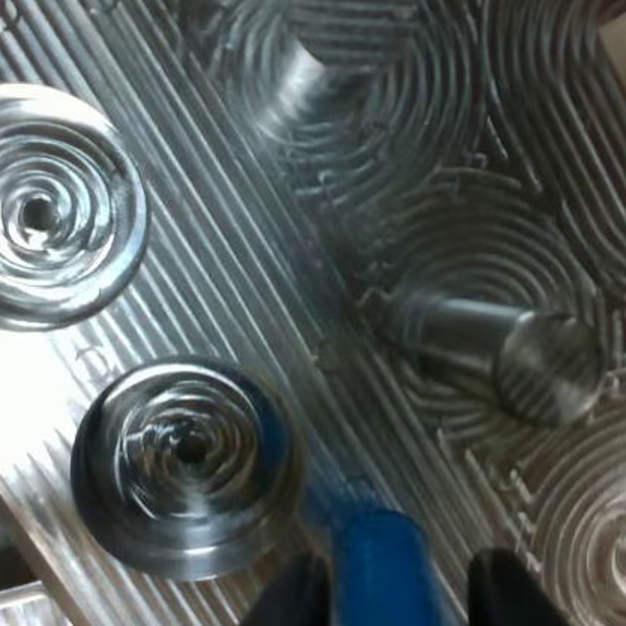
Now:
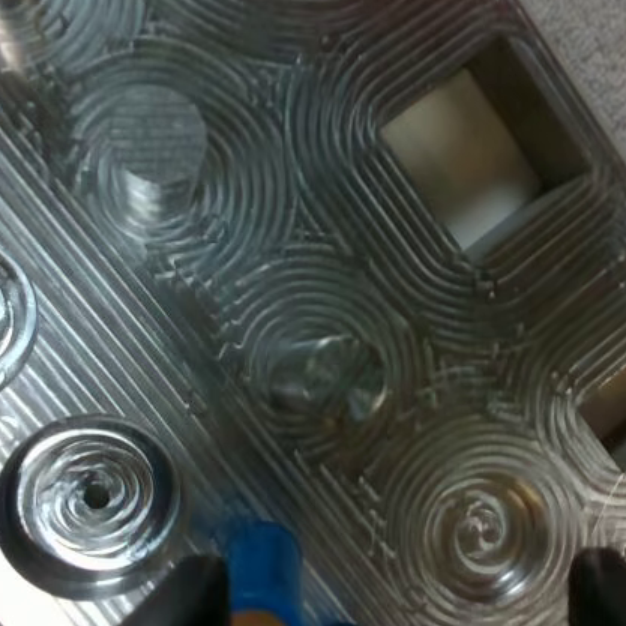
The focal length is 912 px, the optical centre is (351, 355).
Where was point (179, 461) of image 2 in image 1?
[295, 423]
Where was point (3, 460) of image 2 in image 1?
[90, 398]
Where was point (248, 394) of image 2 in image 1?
[390, 353]
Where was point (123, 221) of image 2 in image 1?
[266, 118]
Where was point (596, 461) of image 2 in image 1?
out of view
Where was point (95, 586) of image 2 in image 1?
[179, 555]
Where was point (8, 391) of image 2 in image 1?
[104, 314]
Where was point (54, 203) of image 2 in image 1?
[185, 85]
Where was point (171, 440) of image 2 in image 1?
[289, 396]
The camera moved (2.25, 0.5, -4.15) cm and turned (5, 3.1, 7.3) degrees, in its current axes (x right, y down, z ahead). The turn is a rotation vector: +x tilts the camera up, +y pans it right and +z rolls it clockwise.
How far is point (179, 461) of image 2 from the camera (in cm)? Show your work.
Same point in image 1: (295, 423)
Lens distortion: small
Without the rotation = (295, 423) rotated by (-5, -3.1, -7.3) degrees = (259, 514)
Shift in x = 259 − 179 = 80 px
Pixels from centre = 259 − 351 = -92 px
Depth = (focal length × move right − pixels from centre × move ahead) / shift = (912 × 2.25 − (-92) × (-4.15)) / 80 = (2052 − 381.8) / 80 = 1670.2 / 80 = 20.9 cm
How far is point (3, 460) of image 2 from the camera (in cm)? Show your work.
Same point in image 1: (90, 398)
Lens distortion: small
Without the rotation = (90, 398) rotated by (-5, -3.1, -7.3) degrees = (46, 517)
Shift in y = 517 − 460 = 57 px
Pixels from centre = 517 − 355 = 162 px
Depth = (focal length × move down − pixels from centre × move ahead) / shift = (912 × 0.5 − 162 × (-4.15)) / 57 = (456 − (-672.3)) / 57 = 1128.3 / 57 = 19.8 cm
